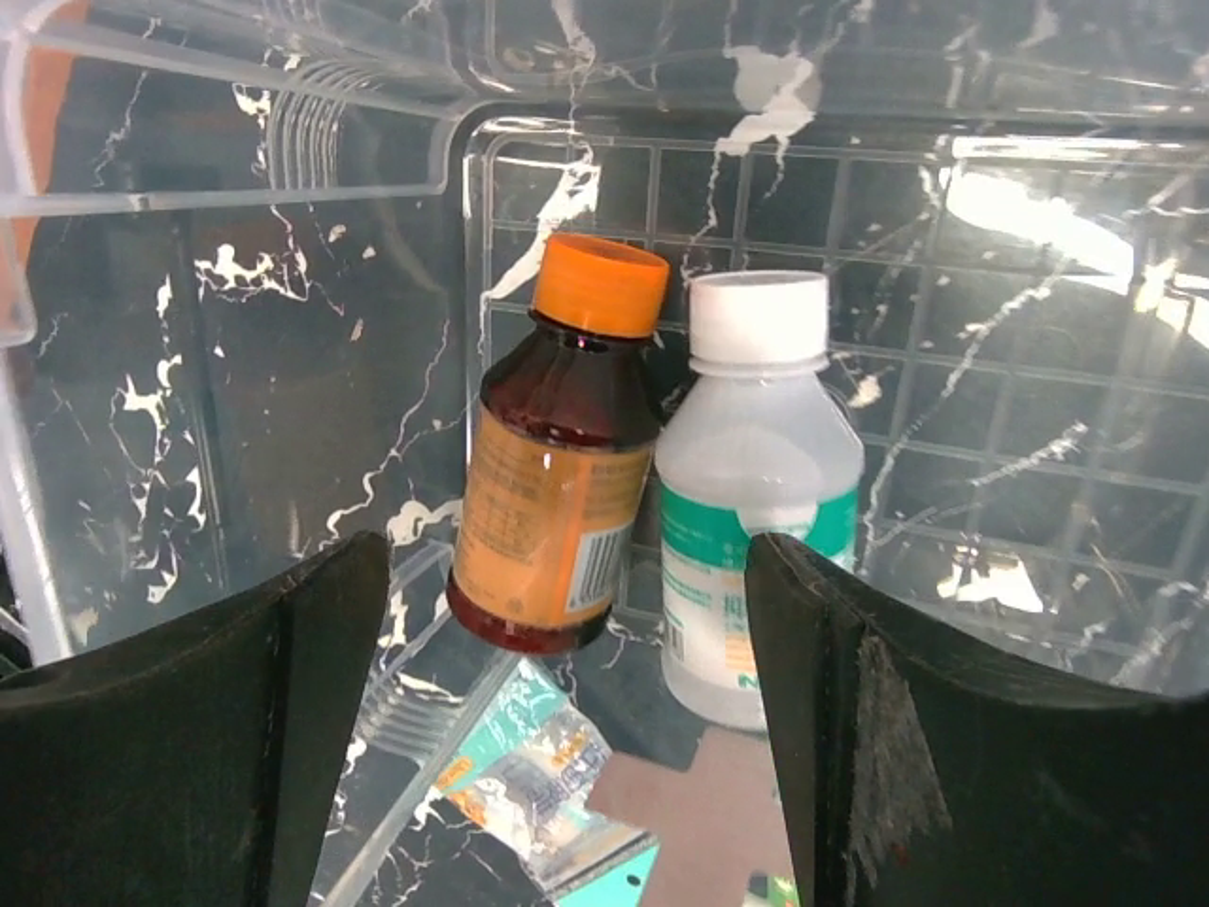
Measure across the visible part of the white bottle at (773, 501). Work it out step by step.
True size ≈ 4.4 cm
Edges: (660, 486), (855, 512)
Size in pixels = sqrt((855 - 660)^2 + (512 - 486)^2) = 197 px
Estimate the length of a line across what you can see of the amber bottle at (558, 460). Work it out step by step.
True size ≈ 10.0 cm
Edges: (521, 650), (603, 239)
Size in pixels = sqrt((603 - 521)^2 + (650 - 239)^2) = 419 px
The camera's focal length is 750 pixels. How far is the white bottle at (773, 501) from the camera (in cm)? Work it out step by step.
Distance = focal length * true size / size in pixels = 750 * 4.4 / 197 = 16.8 cm
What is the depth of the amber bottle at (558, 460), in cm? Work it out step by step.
Distance = focal length * true size / size in pixels = 750 * 10.0 / 419 = 17.9 cm
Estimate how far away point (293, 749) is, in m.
0.10
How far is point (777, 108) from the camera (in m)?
0.17
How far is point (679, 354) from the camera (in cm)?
19.3
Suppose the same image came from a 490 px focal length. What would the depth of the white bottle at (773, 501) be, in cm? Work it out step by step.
Distance = focal length * true size / size in pixels = 490 * 4.4 / 197 = 10.9 cm
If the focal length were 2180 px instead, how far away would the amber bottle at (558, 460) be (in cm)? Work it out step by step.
Distance = focal length * true size / size in pixels = 2180 * 10.0 / 419 = 52.0 cm
